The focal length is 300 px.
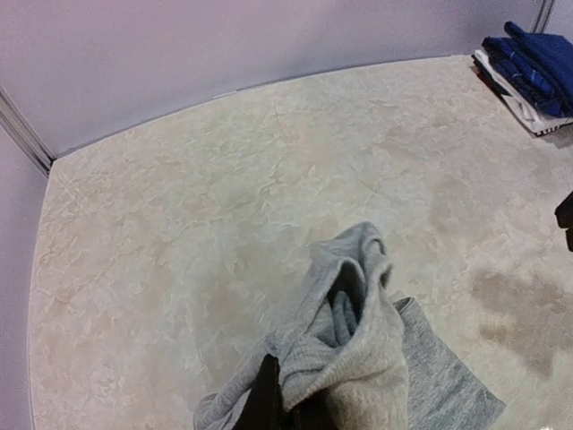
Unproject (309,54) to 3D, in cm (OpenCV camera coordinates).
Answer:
(4.4, -27.7, 49.3)

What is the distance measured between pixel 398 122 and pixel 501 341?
1.087 feet

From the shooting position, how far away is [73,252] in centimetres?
35.1

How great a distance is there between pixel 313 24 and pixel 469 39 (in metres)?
0.385

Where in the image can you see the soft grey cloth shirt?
(358, 358)

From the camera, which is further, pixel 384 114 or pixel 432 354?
pixel 384 114

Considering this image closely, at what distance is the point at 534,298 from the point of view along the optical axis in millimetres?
265

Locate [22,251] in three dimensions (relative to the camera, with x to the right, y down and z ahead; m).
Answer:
(-0.416, 0.065, 0.359)

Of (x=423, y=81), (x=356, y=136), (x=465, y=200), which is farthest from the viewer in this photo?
(x=423, y=81)

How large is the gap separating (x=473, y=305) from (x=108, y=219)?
1.526 feet

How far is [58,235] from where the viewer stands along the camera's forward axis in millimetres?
369

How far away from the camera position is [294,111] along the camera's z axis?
45.3 cm

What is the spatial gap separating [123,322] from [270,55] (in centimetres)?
45.8

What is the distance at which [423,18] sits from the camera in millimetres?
469

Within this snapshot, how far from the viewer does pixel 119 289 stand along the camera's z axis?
1.045ft

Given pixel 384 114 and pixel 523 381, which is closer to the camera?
pixel 523 381

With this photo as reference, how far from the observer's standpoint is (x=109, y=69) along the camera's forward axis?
1.315ft

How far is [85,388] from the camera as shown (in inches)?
9.99
